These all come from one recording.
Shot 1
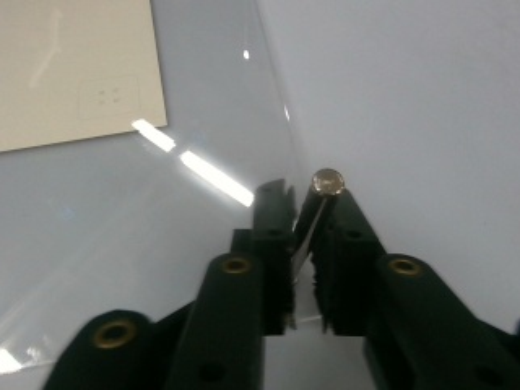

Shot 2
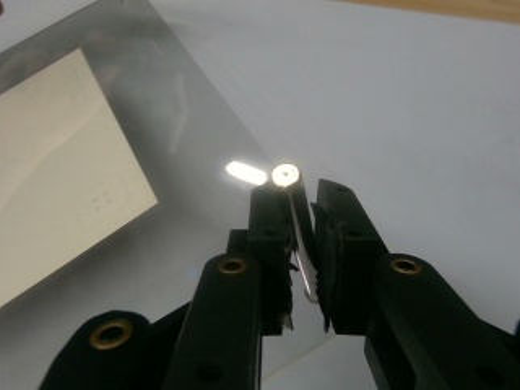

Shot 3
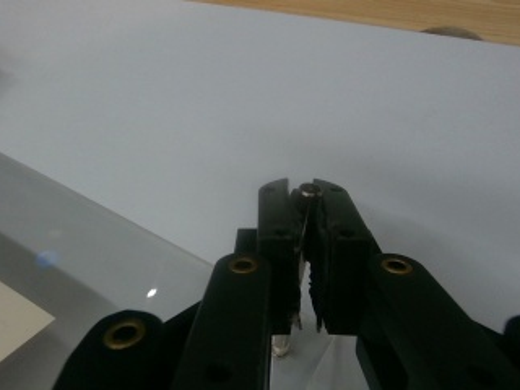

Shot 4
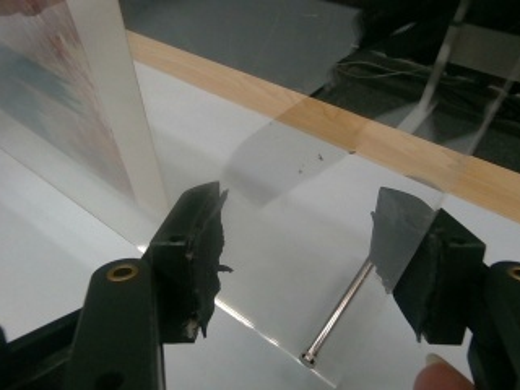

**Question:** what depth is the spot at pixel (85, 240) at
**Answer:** 21.3 cm

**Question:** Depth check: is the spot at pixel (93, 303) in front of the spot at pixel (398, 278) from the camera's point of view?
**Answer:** yes

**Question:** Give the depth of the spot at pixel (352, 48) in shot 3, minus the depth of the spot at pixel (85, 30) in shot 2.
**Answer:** -20.1 cm

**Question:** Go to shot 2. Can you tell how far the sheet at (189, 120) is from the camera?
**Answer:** 27.3 cm

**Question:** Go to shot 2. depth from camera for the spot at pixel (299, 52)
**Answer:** 30.1 cm

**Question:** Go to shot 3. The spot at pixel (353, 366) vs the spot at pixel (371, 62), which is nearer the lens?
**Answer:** the spot at pixel (353, 366)

